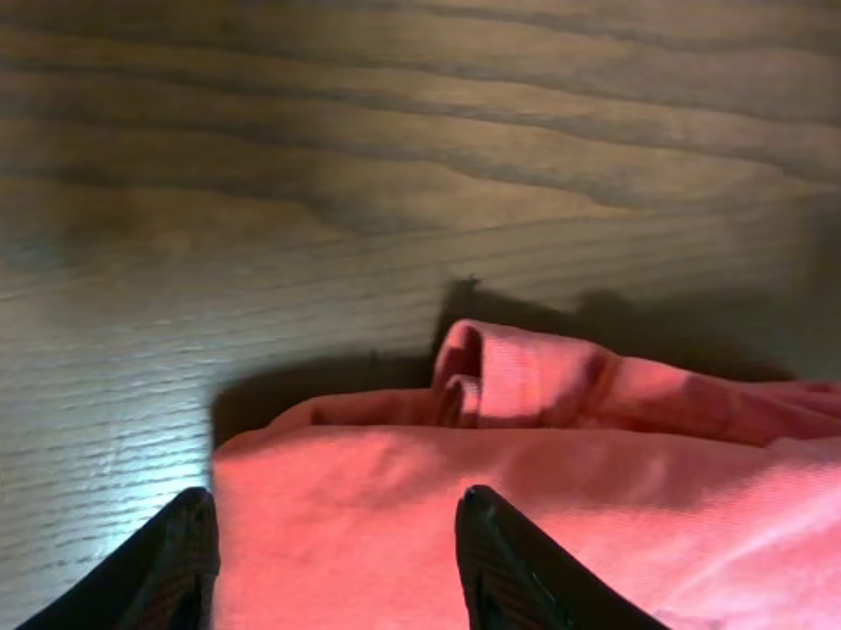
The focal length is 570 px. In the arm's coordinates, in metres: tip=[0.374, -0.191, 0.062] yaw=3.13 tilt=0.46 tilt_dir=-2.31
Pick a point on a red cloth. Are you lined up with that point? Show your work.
Red cloth: at (563, 508)
Going straight down, the gripper lands at: (268, 420)
Gap right in the picture ≈ 0.070 m
Gap up in the picture ≈ -0.020 m
Picture right, in the arm's axes = (cos(yaw), sin(yaw)) = (cos(3.13), sin(3.13)) = (-1.000, 0.012)
Picture up, in the arm's axes = (-sin(yaw), cos(yaw)) = (-0.012, -1.000)
Move = gap right × picture right + gap up × picture up = 0.070 × (-1.000, 0.012) + (-0.020) × (-0.012, -1.000) = (-0.070, 0.021) m
Target = tip + move = (0.374, -0.191) + (-0.070, 0.021) = (0.304, -0.170) m
Distance to move = √((-0.070)² + 0.021²) = 0.073 m
Lined up (within 0.02 m)? 0.073 ≥ 0.02, so no
